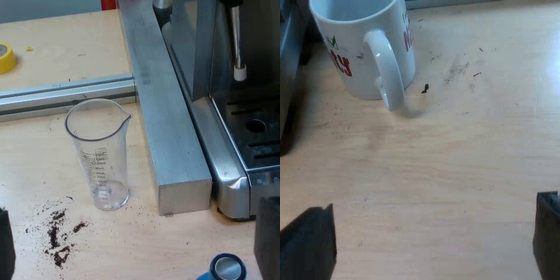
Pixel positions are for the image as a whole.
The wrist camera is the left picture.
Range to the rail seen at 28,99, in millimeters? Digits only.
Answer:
483
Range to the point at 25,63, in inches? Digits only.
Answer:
23.0
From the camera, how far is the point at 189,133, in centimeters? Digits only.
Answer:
38.4
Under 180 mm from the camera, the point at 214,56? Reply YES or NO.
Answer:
NO
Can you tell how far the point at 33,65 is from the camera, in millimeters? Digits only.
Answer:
578
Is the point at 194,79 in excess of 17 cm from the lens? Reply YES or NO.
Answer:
YES
